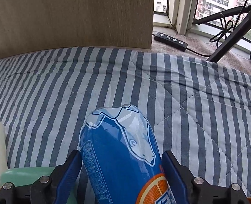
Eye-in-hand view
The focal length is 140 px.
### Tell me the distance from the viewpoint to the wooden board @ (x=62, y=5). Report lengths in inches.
7.7 in

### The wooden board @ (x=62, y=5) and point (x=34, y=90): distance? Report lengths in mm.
168 mm

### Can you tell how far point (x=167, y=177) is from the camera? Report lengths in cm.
8.9 cm

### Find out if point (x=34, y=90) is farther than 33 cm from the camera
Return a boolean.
false

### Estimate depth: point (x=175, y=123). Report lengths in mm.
155 mm

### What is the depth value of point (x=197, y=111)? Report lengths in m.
0.161 m

